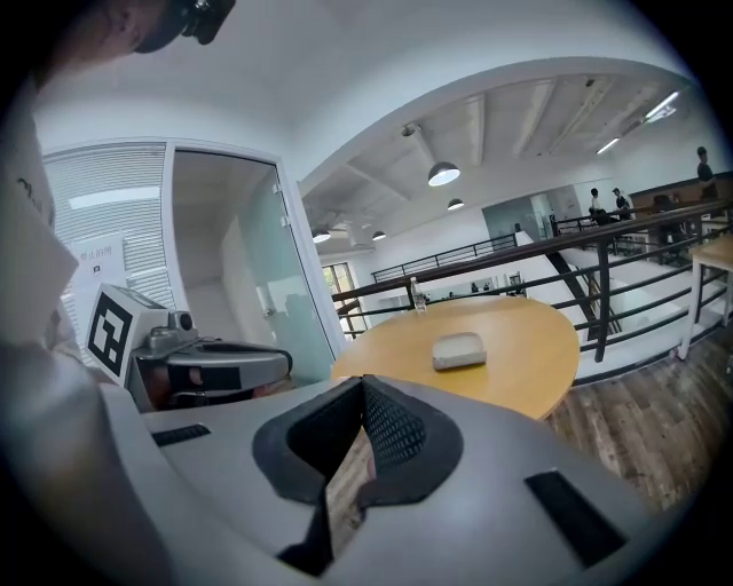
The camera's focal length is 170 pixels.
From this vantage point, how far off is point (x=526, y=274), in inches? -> 164.8 inches from the camera.
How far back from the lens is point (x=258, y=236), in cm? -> About 149.7 centimeters from the camera.
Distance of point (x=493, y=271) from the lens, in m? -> That's 5.146 meters.
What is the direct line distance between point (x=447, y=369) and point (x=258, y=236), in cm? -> I'd say 181.7 centimeters.
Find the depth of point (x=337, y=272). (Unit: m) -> 6.299 meters.
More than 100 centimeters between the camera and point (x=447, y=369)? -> nope
